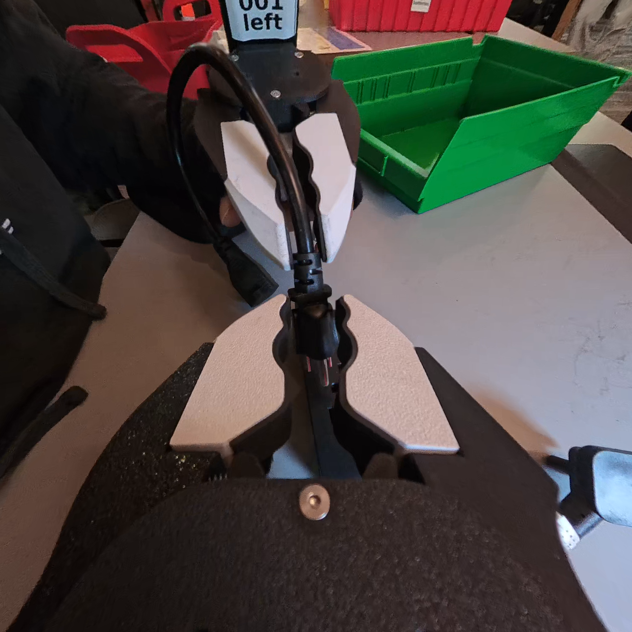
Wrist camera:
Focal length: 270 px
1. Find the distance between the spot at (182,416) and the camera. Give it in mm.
69 mm
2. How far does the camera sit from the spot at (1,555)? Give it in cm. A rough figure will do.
14 cm
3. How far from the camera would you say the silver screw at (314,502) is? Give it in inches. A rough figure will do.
2 in
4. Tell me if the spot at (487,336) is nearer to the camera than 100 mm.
No
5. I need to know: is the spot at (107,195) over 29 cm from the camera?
Yes
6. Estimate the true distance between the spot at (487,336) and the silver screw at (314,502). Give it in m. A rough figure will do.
0.23 m
